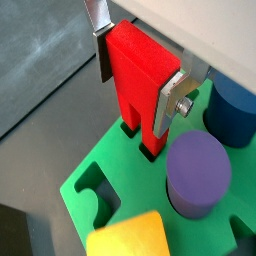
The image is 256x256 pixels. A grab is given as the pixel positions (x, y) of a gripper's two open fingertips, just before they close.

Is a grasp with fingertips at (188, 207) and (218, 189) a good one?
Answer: No

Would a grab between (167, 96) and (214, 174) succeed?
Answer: No

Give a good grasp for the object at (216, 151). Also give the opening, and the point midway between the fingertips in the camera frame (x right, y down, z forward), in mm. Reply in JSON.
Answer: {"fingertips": [[158, 163], [235, 200]], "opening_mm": 72, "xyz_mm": [67, 39, 154]}

